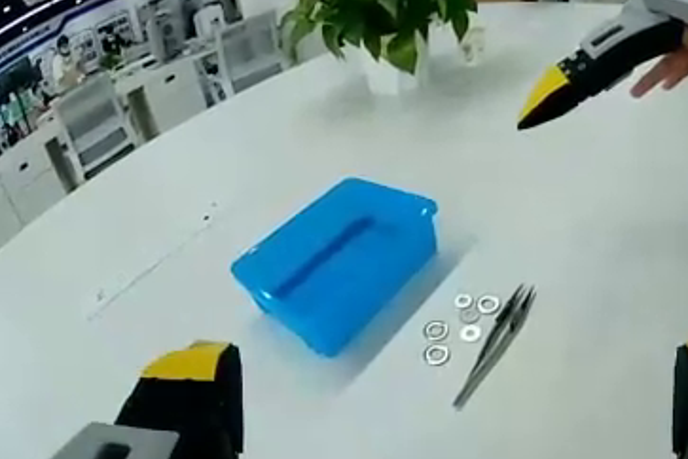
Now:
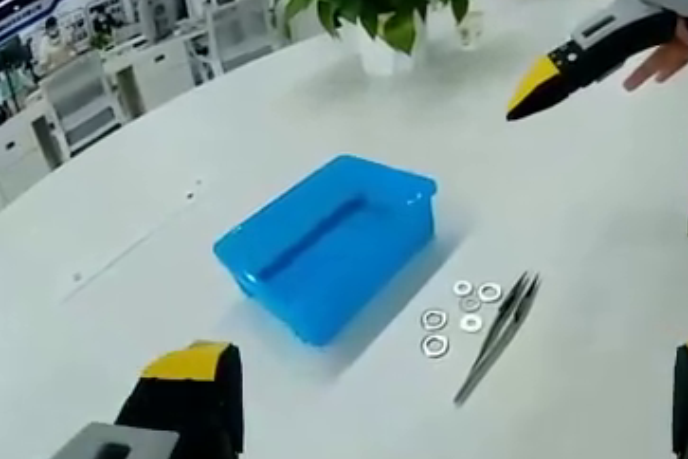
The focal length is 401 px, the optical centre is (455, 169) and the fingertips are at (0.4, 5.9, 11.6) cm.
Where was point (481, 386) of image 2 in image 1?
[479, 391]
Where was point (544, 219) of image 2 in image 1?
[544, 232]
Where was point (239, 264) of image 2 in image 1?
[256, 283]
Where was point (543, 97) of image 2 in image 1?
[552, 107]
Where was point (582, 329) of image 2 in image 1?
[581, 336]
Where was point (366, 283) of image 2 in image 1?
[373, 298]
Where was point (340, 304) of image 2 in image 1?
[349, 317]
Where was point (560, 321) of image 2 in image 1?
[559, 330]
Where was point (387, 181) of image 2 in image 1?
[392, 201]
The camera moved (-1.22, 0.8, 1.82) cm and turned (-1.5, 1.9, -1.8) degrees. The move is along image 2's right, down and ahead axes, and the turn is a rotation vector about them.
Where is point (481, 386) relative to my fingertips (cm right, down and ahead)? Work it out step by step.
In image 1: (479, 391)
Lens distortion: too large to triangulate
Depth ≈ 22.8 cm
Right of the camera ≈ 1.7 cm
Down from the camera ≈ 13.7 cm
Offset = (right, down, depth) − fingertips = (1.7, 13.7, 22.8) − (0.4, 5.9, 11.6) = (1.3, 7.8, 11.2) cm
Between the fingers? no
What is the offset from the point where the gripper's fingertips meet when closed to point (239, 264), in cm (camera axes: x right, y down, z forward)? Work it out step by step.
In image 1: (256, 283)
Lens distortion: too large to triangulate
Depth ≈ 30.2 cm
Right of the camera ≈ -18.5 cm
Down from the camera ≈ 8.2 cm
Offset = (right, down, depth) − fingertips = (-18.5, 8.2, 30.2) − (0.4, 5.9, 11.6) = (-18.9, 2.3, 18.6) cm
Between the fingers? no
